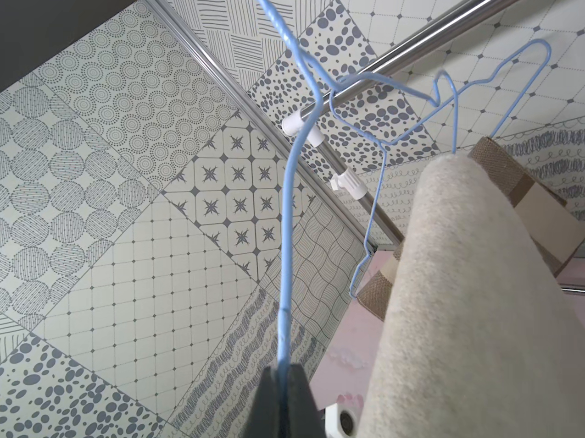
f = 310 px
### How far away does the point at <447, 5> sit from the point where this was shot?
Approximately 43.1 cm.

### the depth at the point at <342, 136>?
Approximately 75.2 cm.

### How far does the point at <494, 61> lie from the point of view of this shot?
Approximately 45.4 cm.

### How far is the point at <420, 123> away from the point at <447, 5>?
Approximately 19.6 cm.

